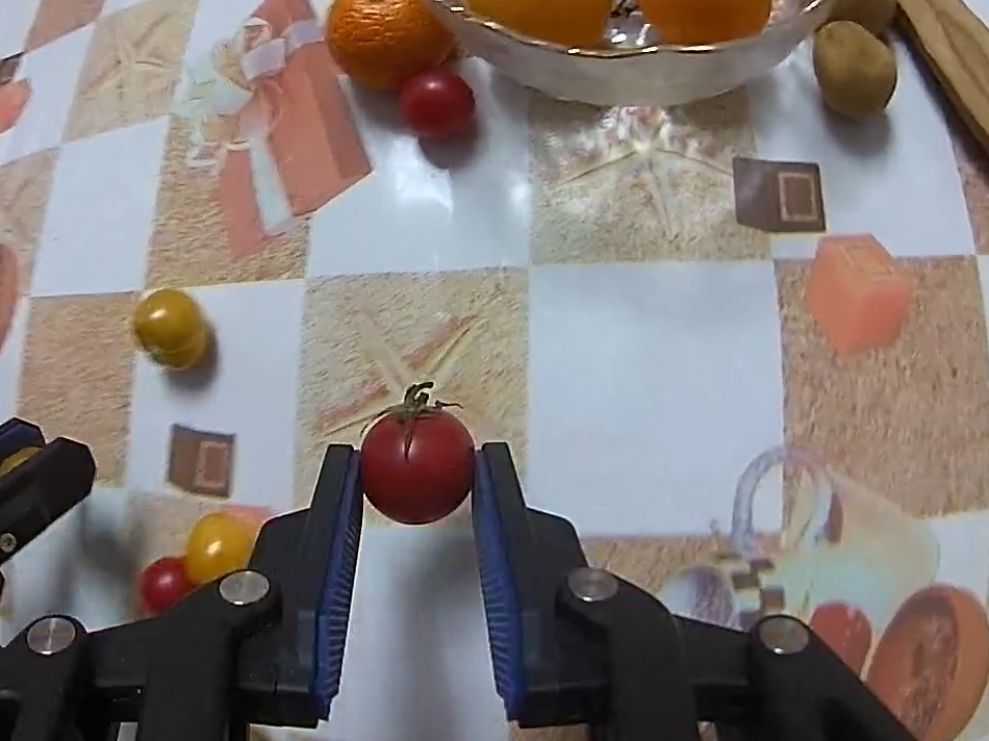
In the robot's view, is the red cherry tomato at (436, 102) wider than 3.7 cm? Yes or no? no
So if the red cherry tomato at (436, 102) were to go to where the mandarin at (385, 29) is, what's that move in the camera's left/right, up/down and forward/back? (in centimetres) left: 1.4 cm, up: 2.0 cm and back: 0.2 cm
